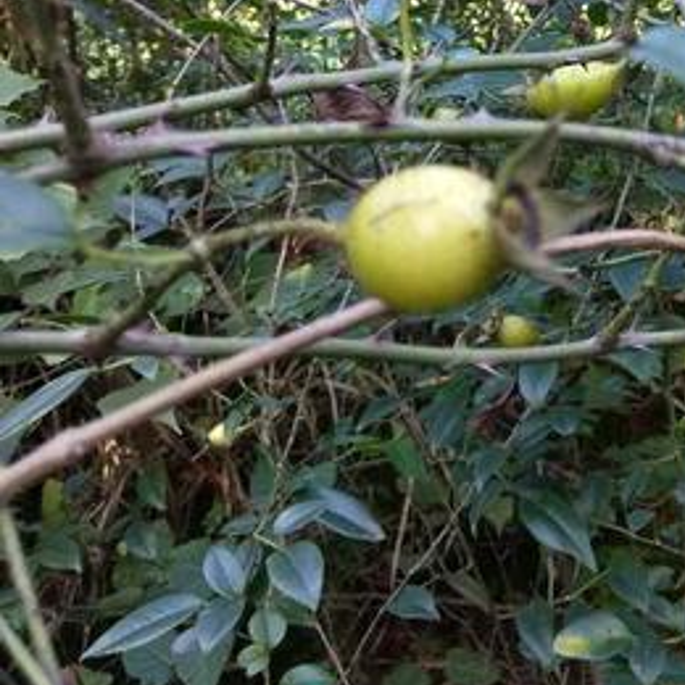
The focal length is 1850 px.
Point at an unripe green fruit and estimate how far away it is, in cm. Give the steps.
Position in the image: (425, 238)
Opposite edges: (349, 262), (493, 217)
Size in pixels = √((493 - 349)² + (262 - 217)²) = 151 px
Physical size ≈ 2.5 cm
Depth = focal length · physical size / size in pixels = 1850 · 2.5 / 151 = 30.6 cm
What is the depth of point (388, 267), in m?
0.305
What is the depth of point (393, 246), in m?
0.305
